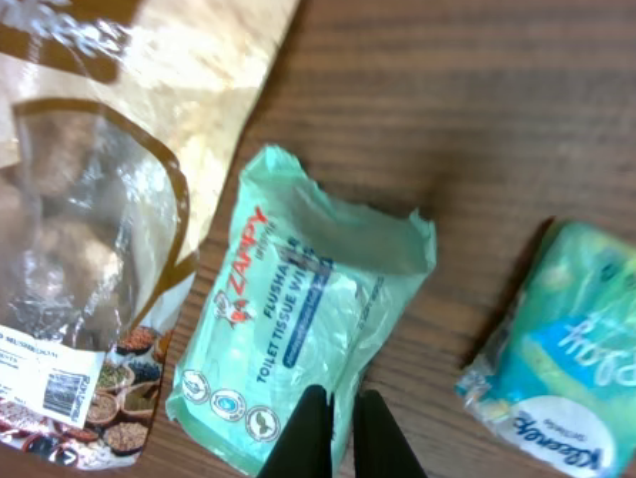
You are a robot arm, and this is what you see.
Q1. Relative to the gripper, how far over to the left or right is the barcode seen at (66,385)? Answer in millimetres.
A1. Left: 116 millimeters

Q2. Verify: TCP axis passes within 20 millimeters of the packet seen at (328,263).
A2. Yes

Q3. How far ahead, along the approach direction, is the packet seen at (328,263) from the gripper fingers? Answer in millimetres.
A3. 60 millimeters

Q4. How much more forward travel do the fingers need to be level with the barcode seen at (66,385)? Answer in millimetres.
A4. 71 millimeters

